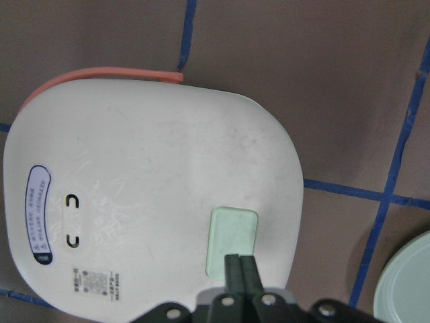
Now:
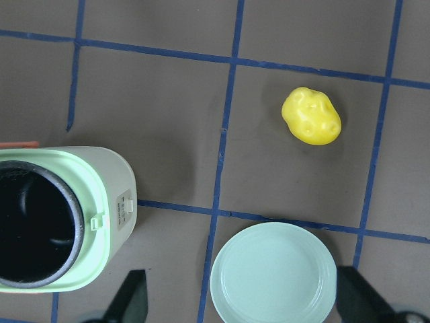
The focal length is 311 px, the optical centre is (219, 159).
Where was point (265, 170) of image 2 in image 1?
out of view
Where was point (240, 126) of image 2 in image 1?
out of view
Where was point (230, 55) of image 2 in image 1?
out of view
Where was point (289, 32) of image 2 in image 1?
out of view
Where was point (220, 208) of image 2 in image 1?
[395, 192]
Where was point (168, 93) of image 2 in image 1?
[339, 11]
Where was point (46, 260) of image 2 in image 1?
hidden
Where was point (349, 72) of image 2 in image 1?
out of view
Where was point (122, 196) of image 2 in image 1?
hidden
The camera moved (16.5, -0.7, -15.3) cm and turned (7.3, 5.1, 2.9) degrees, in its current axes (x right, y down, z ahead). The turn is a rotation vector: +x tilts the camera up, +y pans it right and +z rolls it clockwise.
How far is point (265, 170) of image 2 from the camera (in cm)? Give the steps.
Same point in image 1: out of view, so can't triangulate
Depth by eye: about 49.5 cm
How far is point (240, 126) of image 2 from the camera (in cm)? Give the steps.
Same point in image 1: out of view, so can't triangulate
Depth by eye: about 48.9 cm
